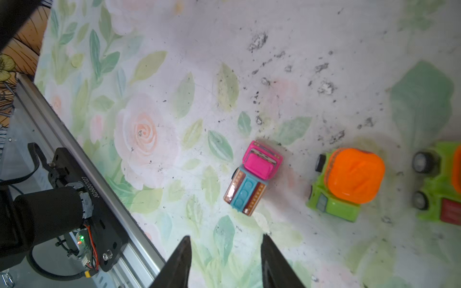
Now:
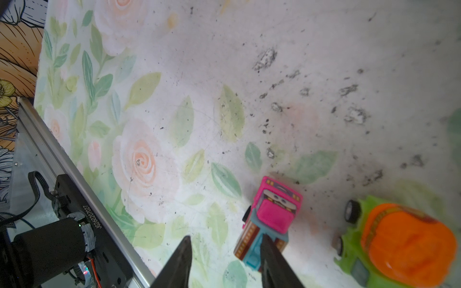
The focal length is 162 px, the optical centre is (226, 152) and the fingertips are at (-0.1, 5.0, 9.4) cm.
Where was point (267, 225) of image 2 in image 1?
[251, 172]
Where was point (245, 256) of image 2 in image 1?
[232, 200]
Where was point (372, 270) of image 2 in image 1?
[330, 196]
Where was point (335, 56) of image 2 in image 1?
[312, 40]
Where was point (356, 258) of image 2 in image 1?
[320, 193]
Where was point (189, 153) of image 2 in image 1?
[188, 123]
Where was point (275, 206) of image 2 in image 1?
[259, 158]
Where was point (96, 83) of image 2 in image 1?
[102, 60]
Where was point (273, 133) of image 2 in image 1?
[261, 103]
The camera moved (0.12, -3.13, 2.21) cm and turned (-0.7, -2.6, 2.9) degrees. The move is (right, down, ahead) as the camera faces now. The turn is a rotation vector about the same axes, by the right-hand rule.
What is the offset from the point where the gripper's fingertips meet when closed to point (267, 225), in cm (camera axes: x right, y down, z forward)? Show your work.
In image 1: (251, 172)
Lens distortion: small
Corrected for the turn = (251, 172) rotated by (0.7, 2.6, -2.9) degrees = (259, 169)
Shift in y = 169 - 225 = -56 px
Pixels from centre = 169 - 152 = 17 px
Depth = (focal length * move down - pixels from centre * move ahead) / shift = (162 * (-3.13) - 17 * 2.21) / (-56) = (-507.06 - 37.57) / (-56) = -544.63 / (-56) = 9.7 cm
Right of the camera ≈ 2.5 cm
Down from the camera ≈ 4.1 cm
From the fingertips = (right, down, depth) - fingertips = (2.5, 4.1, 9.7) - (-0.1, 5.0, 9.4) = (2.6, -0.9, 0.3) cm
Is that point where the fingertips would close? maybe
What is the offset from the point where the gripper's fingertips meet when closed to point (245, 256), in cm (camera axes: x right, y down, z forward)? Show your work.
In image 1: (232, 200)
Lens distortion: small
Corrected for the turn = (232, 200) rotated by (0.7, 2.6, -2.9) degrees = (242, 197)
Shift in y = 197 - 256 = -59 px
Pixels from centre = 197 - 152 = 45 px
Depth = (focal length * move down - pixels from centre * move ahead) / shift = (162 * (-3.13) - 45 * 2.21) / (-59) = (-507.06 - 99.45) / (-59) = -606.51 / (-59) = 10.3 cm
Right of the camera ≈ 1.2 cm
Down from the camera ≈ 6.2 cm
From the fingertips = (right, down, depth) - fingertips = (1.2, 6.2, 10.3) - (-0.1, 5.0, 9.4) = (1.3, 1.2, 0.9) cm
Is that point where the fingertips would close? maybe
